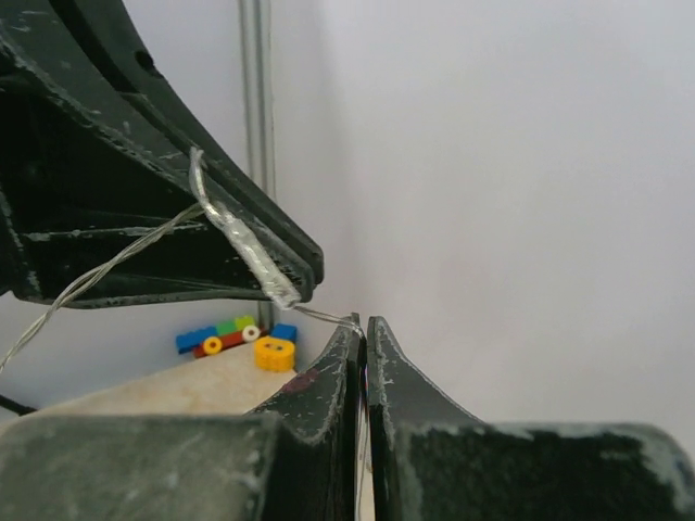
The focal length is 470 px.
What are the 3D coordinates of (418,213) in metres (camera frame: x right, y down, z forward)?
(0.069, -0.045, 0.448)

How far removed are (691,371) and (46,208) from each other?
0.324 meters

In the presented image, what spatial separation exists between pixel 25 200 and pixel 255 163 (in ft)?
1.910

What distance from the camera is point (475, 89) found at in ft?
1.168

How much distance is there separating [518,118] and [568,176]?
57mm

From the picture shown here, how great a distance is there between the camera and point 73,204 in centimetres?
13.8

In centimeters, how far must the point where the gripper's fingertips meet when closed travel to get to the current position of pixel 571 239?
22.4

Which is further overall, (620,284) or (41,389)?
(41,389)

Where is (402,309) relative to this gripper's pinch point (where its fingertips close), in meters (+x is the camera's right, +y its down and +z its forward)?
(0.055, 0.032, 0.360)

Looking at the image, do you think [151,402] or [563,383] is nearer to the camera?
[563,383]

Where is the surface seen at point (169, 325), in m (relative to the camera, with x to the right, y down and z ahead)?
(-0.281, 0.103, 0.765)

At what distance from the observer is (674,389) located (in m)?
0.272

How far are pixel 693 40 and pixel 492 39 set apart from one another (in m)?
0.135

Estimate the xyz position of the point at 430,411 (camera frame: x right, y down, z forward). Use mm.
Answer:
(14, 25, 76)

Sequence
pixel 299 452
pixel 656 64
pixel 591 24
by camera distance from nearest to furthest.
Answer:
pixel 299 452
pixel 656 64
pixel 591 24

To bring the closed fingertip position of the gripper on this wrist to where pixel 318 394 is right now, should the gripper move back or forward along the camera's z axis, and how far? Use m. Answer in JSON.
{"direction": "back", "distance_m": 0.063}

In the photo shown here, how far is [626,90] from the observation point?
261 mm

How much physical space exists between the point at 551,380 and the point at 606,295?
3.53 inches

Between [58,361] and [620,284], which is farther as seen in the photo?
[58,361]

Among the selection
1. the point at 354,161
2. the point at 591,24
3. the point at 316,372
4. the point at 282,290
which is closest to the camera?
the point at 316,372

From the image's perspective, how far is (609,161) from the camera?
27.8cm

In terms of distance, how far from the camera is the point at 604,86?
27.1cm

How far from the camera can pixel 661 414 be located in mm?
283

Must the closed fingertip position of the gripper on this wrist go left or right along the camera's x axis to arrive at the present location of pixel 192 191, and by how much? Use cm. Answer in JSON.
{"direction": "left", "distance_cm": 4.7}

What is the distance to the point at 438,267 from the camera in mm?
443

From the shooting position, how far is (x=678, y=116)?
240 mm

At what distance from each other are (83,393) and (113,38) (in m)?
0.718
